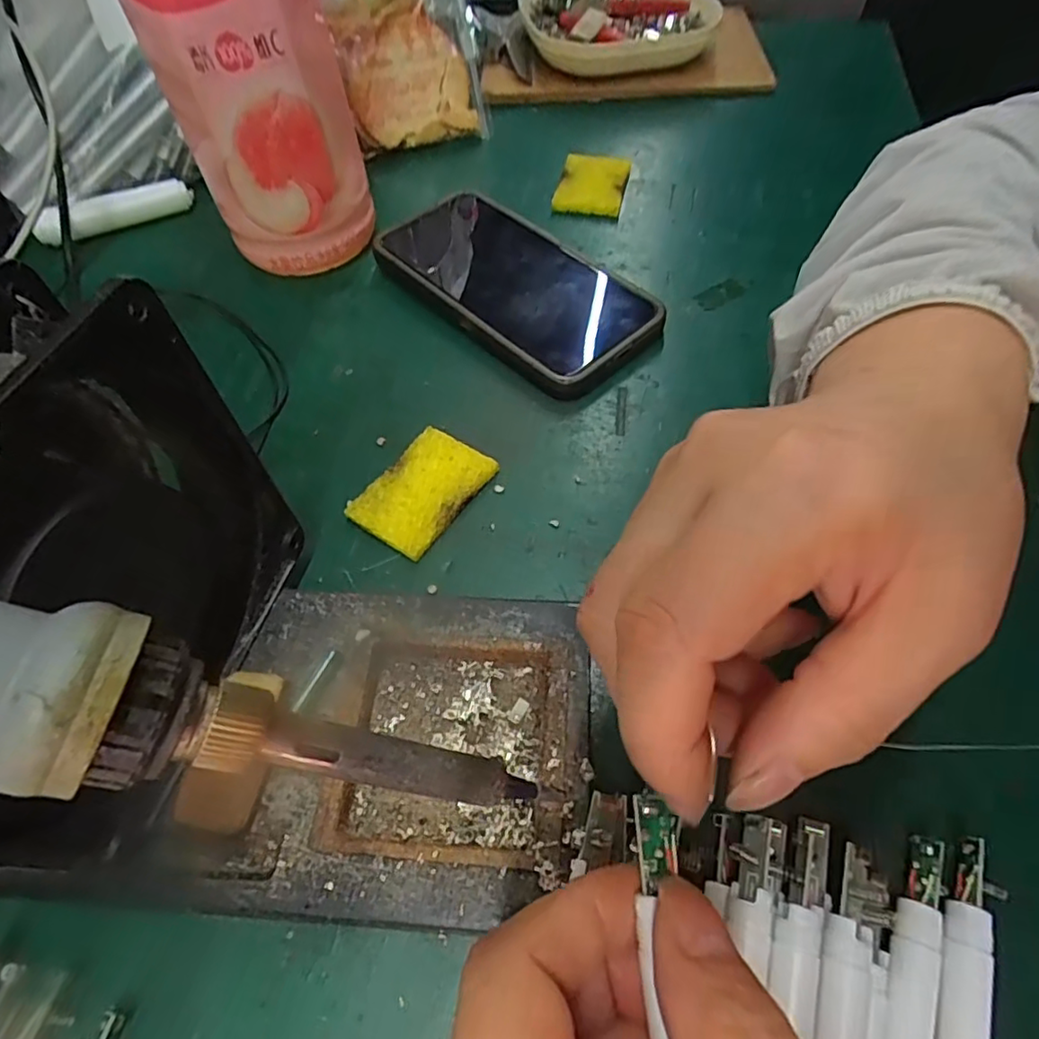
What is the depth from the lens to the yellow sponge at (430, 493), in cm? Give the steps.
Edge pixels: (464, 443), (378, 539)
Physical size across the view ~ 5.5 cm
Size in the image = sqrt((464 - 378)**2 + (539 - 443)**2) = 129 px
Focal length ~ 610 px
Distance from the camera = focal length * physical size / size in the image = 610 * 5.5 / 129 = 26.0 cm
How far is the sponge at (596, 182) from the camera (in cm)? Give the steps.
Edge pixels: (558, 182), (625, 189)
Physical size across the view ~ 4.1 cm
Size in the image = sqrt((625 - 558)**2 + (189 - 182)**2) = 67 px
Distance from the camera = focal length * physical size / size in the image = 610 * 4.1 / 67 = 37.3 cm
